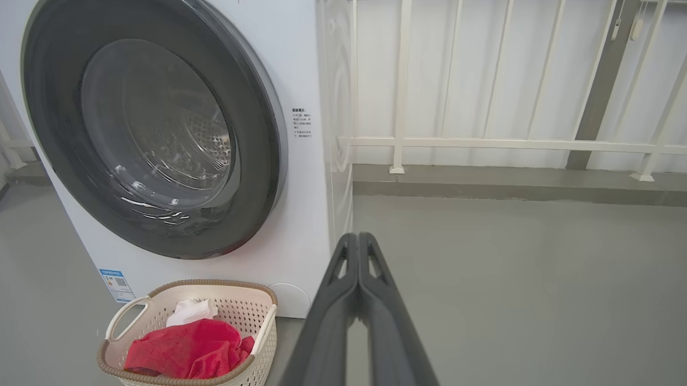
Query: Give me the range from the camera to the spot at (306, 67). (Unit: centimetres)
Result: The camera is separated from the spot at (306, 67) by 43.7 centimetres.
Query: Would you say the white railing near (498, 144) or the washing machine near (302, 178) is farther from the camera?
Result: Depth comparison of the white railing near (498, 144) and the washing machine near (302, 178): the farther is the white railing.
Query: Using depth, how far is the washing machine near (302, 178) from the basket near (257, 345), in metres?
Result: The direct distance between the washing machine near (302, 178) and the basket near (257, 345) works out to 0.293 metres.
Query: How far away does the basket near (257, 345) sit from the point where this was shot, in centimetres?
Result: The distance between the lens and the basket near (257, 345) is 45.0 centimetres.
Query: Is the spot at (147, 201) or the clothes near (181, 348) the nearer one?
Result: Looking at the spot at (147, 201) and the clothes near (181, 348), the camera sits closer to the clothes near (181, 348).
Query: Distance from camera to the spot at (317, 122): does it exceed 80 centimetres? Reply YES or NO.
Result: NO.
